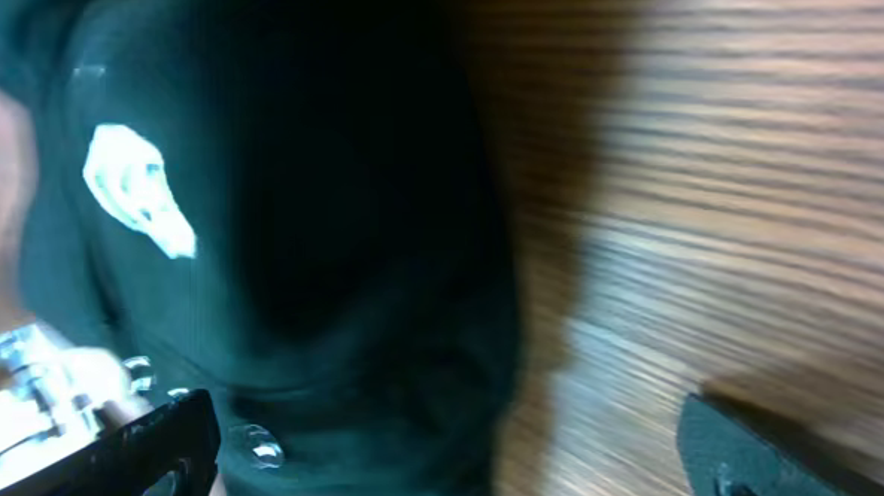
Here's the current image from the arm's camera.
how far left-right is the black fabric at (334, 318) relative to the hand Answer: Roughly 2cm left for the black fabric at (334, 318).
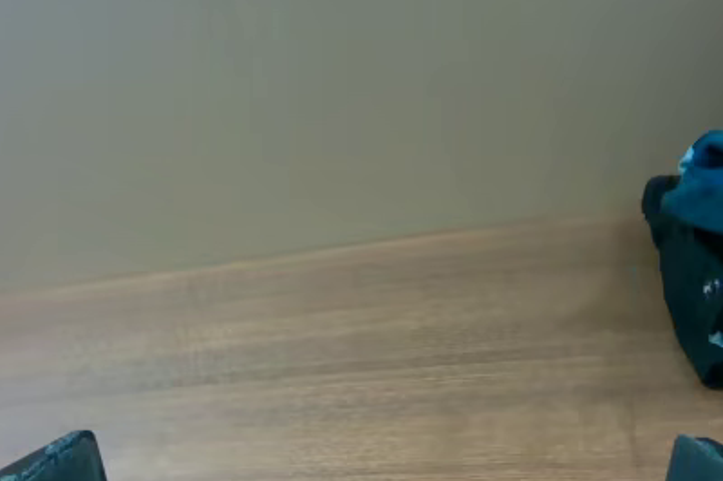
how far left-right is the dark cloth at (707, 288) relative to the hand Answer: Roughly 20cm right for the dark cloth at (707, 288).
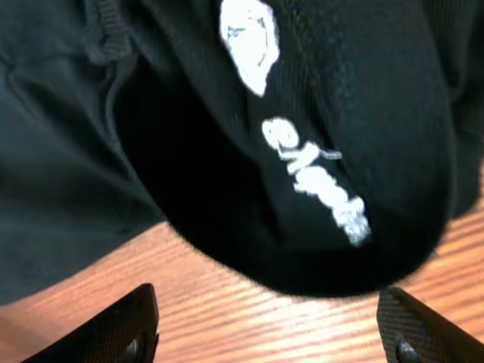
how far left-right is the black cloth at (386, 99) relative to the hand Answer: Roughly 3cm right for the black cloth at (386, 99).
